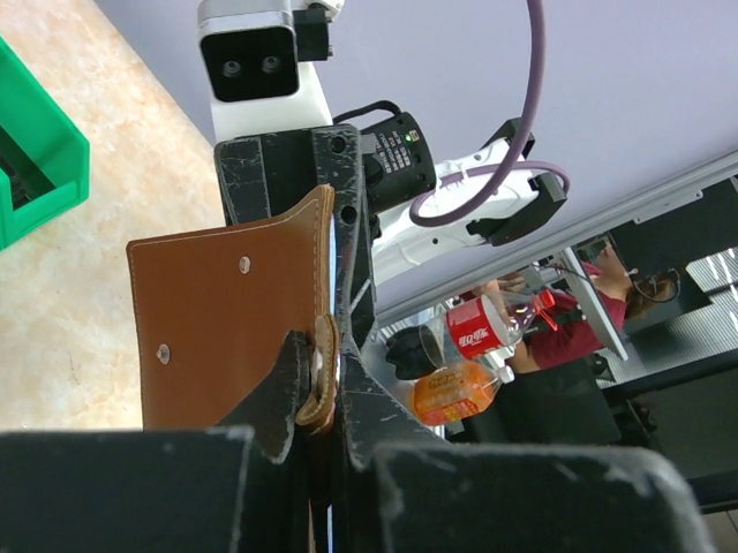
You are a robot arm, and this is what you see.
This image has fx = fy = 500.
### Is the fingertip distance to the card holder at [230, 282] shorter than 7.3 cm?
Yes

